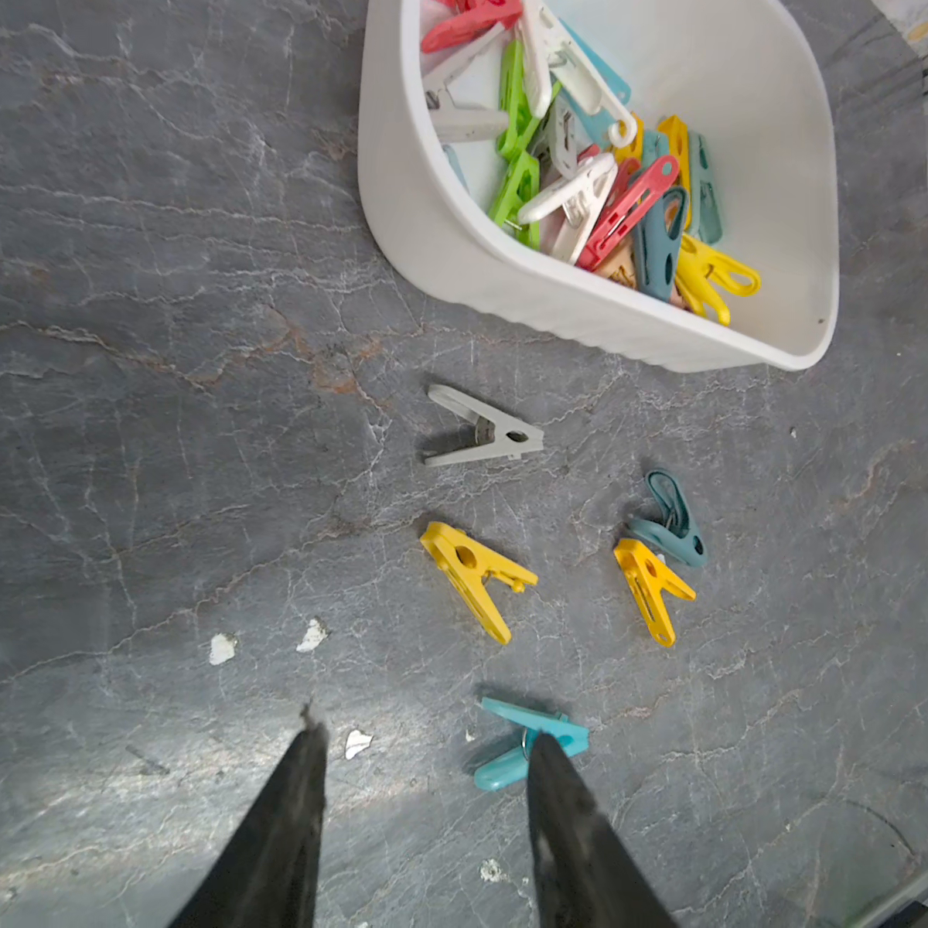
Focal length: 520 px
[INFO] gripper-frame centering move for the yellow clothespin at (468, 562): 0.7 in right and 1.5 in down
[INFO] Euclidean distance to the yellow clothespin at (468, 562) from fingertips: 4.4 in
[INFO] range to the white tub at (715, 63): 10.3 in
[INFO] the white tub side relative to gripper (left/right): right
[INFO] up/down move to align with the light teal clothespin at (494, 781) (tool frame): 4.3 in down
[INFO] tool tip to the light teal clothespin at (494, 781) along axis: 2.6 in
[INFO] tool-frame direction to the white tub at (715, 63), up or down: up
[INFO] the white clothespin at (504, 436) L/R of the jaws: right
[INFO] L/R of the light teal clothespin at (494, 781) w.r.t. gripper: right
